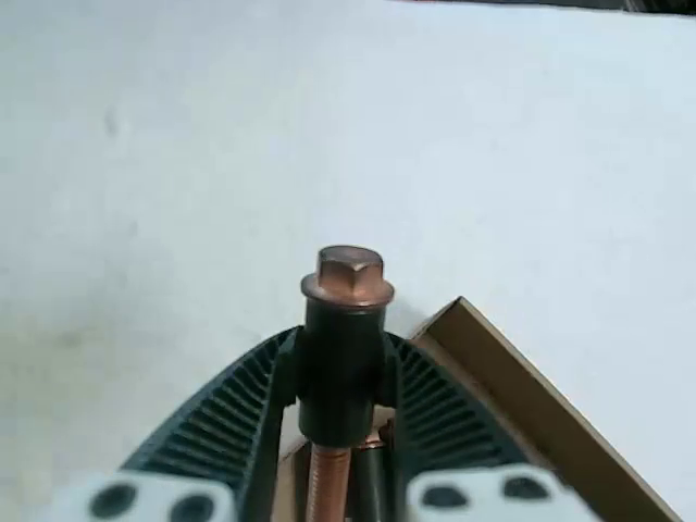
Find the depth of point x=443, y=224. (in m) 0.308 m.
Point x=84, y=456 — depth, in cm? 23.0 cm.
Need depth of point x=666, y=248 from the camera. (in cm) 33.3 cm.
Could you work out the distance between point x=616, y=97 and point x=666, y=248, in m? 0.124 m.
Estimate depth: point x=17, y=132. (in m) 0.281 m.
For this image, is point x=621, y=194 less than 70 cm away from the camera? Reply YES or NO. YES.
